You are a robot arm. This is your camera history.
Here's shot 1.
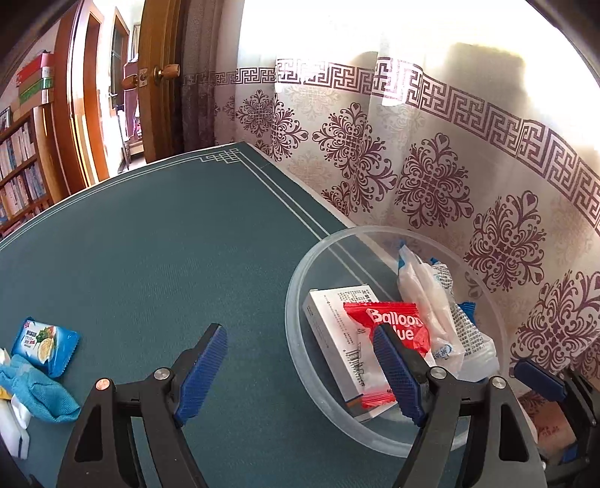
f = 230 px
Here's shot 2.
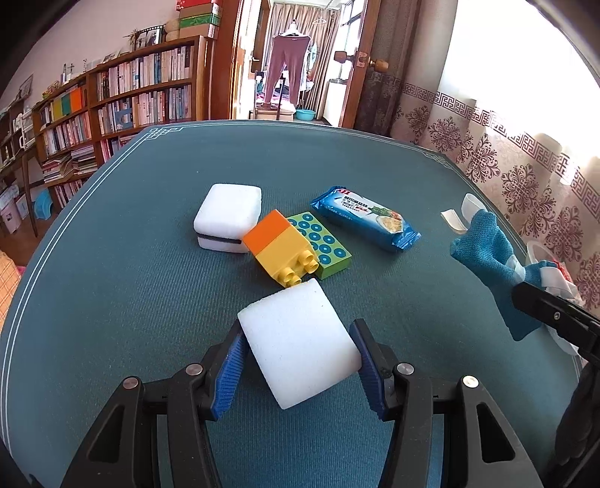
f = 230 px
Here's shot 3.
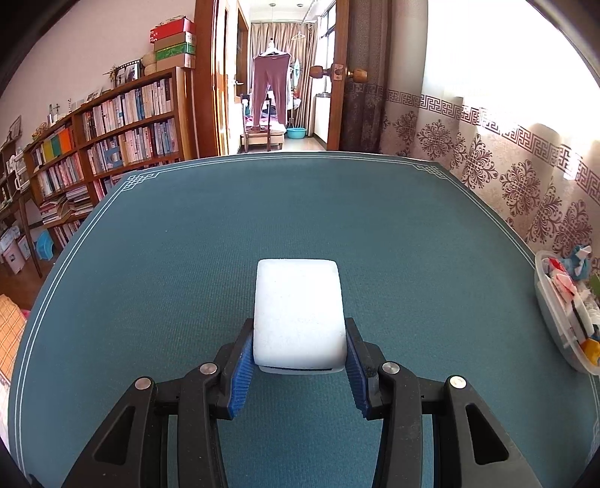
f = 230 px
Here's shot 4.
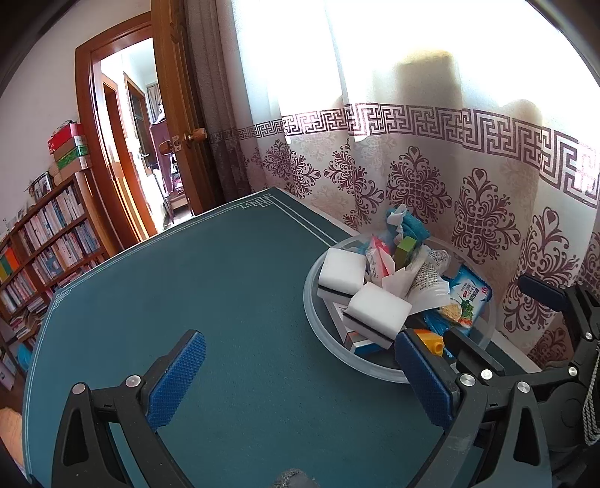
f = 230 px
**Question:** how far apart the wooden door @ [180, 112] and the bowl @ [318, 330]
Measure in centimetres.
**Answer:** They're about 85.1cm apart.

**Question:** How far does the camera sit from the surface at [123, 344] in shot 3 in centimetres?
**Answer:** About 14.1cm from the camera.

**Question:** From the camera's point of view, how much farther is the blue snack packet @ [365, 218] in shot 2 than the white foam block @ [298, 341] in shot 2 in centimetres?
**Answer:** It's 10.2cm deeper.

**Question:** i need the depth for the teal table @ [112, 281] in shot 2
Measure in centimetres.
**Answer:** I'd say 14.1cm.

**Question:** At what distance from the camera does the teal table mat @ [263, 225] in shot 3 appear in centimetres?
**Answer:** 25.7cm.

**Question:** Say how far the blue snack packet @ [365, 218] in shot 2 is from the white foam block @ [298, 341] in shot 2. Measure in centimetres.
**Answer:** It's about 13.9cm.

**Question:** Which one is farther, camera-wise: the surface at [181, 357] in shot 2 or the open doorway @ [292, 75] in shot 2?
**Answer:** The open doorway @ [292, 75] in shot 2 is the farther one.

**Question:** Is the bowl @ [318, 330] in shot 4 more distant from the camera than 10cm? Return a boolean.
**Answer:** True

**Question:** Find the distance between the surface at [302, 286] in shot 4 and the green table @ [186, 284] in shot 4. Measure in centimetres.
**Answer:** Close to 19.3cm.

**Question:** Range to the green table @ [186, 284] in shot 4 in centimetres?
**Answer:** About 34.5cm from the camera.

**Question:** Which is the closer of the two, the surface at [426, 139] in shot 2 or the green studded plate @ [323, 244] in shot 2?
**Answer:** The green studded plate @ [323, 244] in shot 2 is closest.

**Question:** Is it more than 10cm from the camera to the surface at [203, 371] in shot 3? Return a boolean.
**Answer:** False

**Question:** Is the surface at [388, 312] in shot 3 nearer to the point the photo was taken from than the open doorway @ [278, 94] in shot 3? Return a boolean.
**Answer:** True

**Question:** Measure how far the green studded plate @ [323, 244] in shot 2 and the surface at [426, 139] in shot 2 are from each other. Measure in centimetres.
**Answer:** Just about 73.4cm.

